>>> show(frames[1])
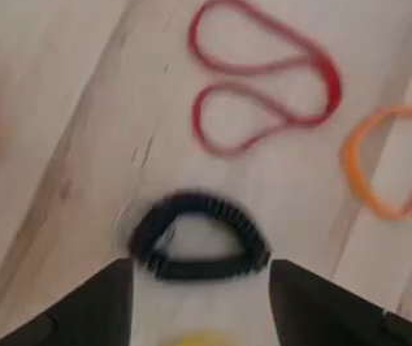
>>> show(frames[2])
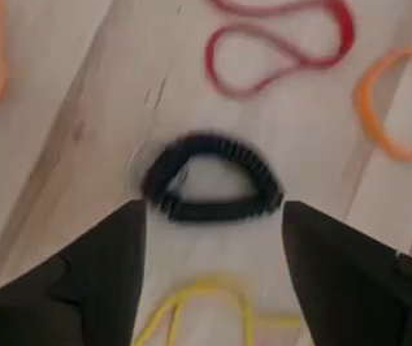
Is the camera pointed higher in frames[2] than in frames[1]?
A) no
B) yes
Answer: A
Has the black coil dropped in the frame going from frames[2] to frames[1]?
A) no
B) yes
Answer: B
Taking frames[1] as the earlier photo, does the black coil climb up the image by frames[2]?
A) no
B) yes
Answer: B
